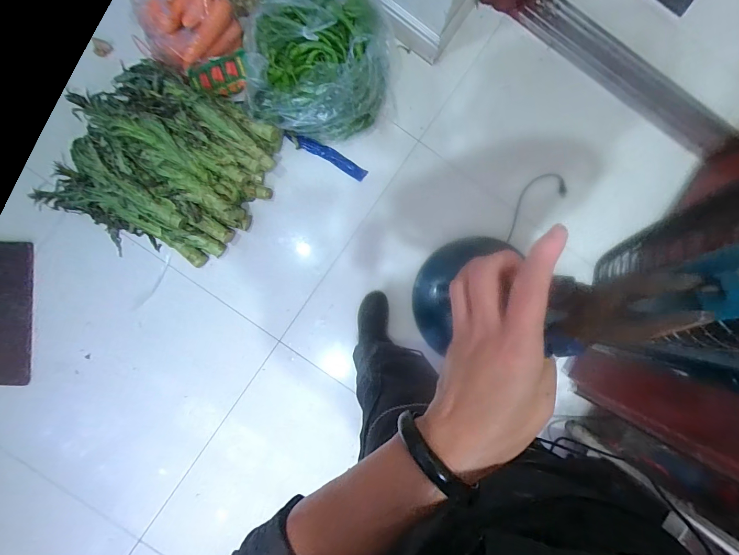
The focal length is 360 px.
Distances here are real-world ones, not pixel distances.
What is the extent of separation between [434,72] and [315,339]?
40.83 inches

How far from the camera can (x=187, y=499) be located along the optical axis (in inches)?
55.46

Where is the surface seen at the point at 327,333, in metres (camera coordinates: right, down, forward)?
(-0.155, 0.207, 1.329)

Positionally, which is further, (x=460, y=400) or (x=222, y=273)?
(x=222, y=273)

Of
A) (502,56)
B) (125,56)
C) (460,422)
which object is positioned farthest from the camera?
(502,56)

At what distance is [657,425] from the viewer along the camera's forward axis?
2.773 feet

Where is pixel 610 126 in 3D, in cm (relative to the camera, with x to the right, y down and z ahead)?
(83.8, -52.3, 124.3)

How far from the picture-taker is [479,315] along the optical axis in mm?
248

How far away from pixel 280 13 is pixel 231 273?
85.3 cm

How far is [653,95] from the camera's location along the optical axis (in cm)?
119.5

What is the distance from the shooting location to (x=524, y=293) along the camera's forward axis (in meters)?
0.224

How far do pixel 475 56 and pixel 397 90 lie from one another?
1.034 feet

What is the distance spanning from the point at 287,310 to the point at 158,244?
1.697ft

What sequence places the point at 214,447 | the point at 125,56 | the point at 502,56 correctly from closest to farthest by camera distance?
the point at 125,56 < the point at 502,56 < the point at 214,447

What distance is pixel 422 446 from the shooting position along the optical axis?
23.6 centimetres

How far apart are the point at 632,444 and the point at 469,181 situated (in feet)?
3.290

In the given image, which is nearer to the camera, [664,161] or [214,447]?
[664,161]

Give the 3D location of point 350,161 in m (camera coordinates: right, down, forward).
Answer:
(-0.066, -0.412, 1.264)

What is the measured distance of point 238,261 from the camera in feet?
4.281

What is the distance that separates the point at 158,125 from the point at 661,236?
1.284 metres

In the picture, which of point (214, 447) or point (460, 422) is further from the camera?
point (214, 447)

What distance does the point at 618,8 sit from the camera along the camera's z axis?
129.8cm

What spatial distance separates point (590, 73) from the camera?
1.238 m
